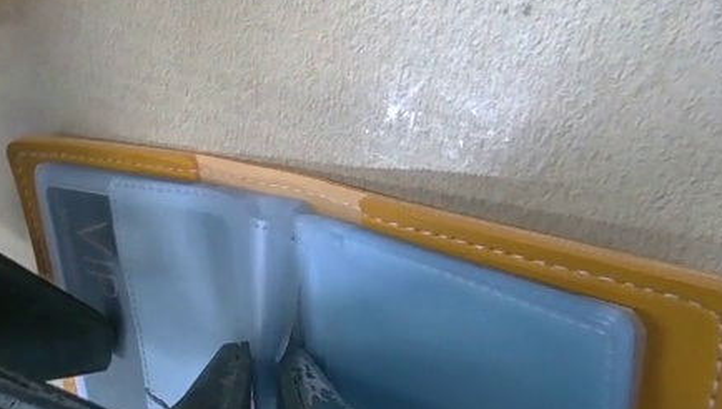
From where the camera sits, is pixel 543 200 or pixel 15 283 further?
pixel 15 283

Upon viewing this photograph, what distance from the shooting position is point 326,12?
12.0 centimetres

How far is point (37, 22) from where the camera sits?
0.517 ft

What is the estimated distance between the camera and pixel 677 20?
0.095m

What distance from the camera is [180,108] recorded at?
14.4 cm

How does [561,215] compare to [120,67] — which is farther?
[120,67]

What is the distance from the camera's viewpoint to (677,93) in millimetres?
98

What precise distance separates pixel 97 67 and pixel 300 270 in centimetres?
6.4

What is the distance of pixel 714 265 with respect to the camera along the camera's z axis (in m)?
0.103

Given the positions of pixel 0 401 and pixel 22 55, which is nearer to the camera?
pixel 0 401

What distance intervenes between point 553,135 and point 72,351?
4.60 inches

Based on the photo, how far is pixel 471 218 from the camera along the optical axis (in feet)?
0.389

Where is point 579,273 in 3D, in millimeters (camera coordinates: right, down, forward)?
(32, 10, 110)

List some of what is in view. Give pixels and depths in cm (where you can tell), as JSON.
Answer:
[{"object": "clear sleeve", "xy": [265, 296]}, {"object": "tan-orange card holder", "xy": [701, 330], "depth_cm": 10.3}]

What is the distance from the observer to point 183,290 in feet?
0.512

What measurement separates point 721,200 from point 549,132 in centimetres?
2.4

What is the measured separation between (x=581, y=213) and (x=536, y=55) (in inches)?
0.94

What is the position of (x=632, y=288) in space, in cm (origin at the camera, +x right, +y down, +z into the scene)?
(3.8, 1.2, 10.7)
